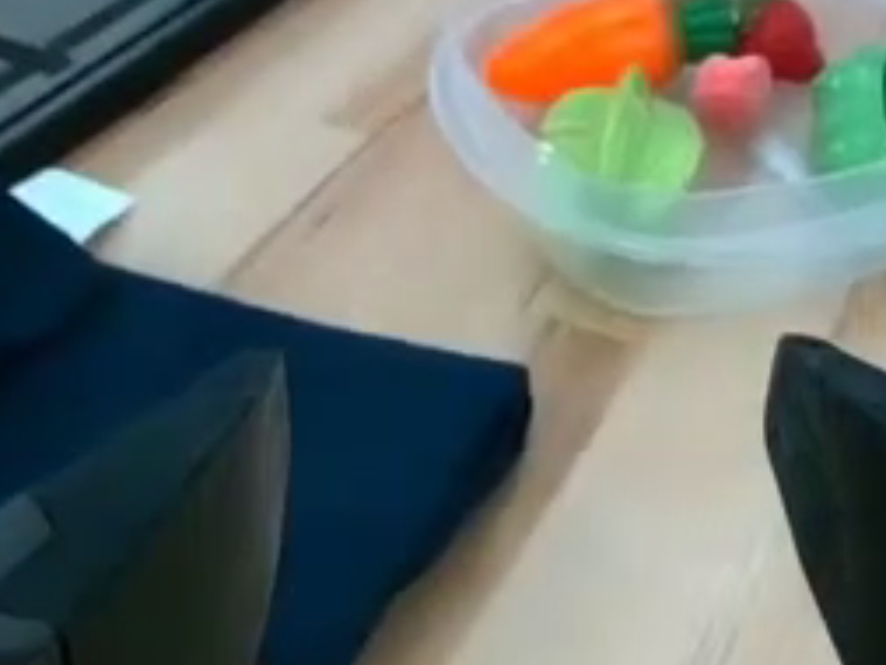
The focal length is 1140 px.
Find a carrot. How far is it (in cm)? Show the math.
Location: (604, 33)
Edges: (489, 59), (673, 31)
Apparent size = sqrt((673 - 489)^2 + (59 - 31)^2) = 186 px
Physical size: about 6.5 cm
Depth = focal length * physical size / apparent size = 1140 * 6.5 / 186 = 39.8 cm
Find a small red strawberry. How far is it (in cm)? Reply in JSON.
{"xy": [775, 22], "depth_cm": 41.0}
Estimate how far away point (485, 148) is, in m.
0.331
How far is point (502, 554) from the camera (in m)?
0.269
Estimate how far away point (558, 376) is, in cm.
31.5
